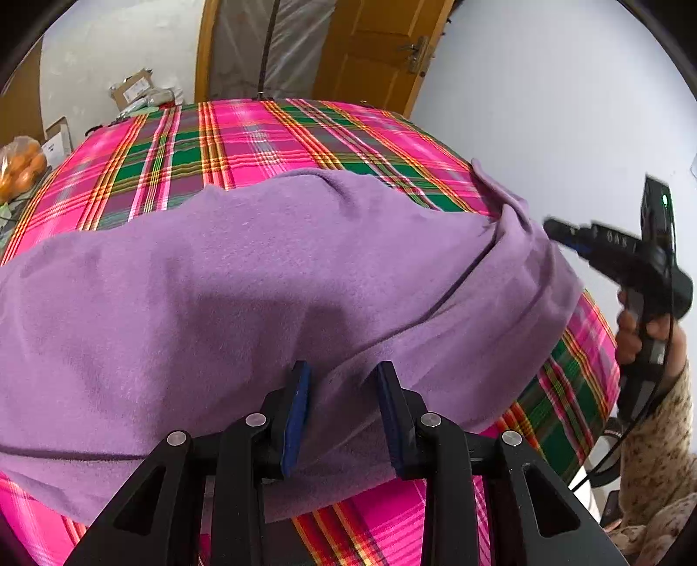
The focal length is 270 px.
Along the optical axis, the plaid bed located at x=261, y=144 lies beyond the purple garment located at x=209, y=304 by 17.6 centimetres.
From the lens, the spot at pixel x=233, y=117 is about 34.3 centimetres away.
The spot at pixel x=546, y=368 lies at roughly 17.7 centimetres from the camera.
Depth-wise, the spot at pixel x=142, y=160 exceeds the spot at pixel x=166, y=381 by 12.9 centimetres.
From the camera's viewpoint, the farther of the spot at pixel x=519, y=362 and the spot at pixel x=279, y=73 is the spot at pixel x=279, y=73.
Between the plaid bed located at x=261, y=144 and the purple garment located at x=209, y=304, the distance is 27.0 centimetres.
Seen from the camera, the spot at pixel x=534, y=192 lies at a depth of 77.1 centimetres.
